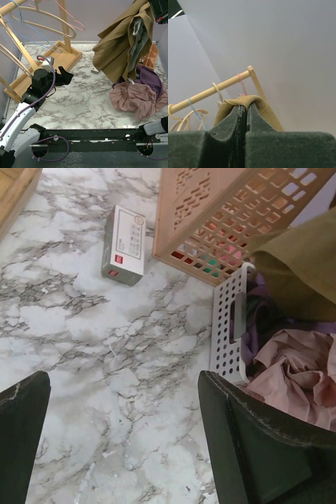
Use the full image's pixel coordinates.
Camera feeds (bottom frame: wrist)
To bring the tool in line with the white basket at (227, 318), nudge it right.
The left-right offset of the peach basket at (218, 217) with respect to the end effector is 0.122 meters right.
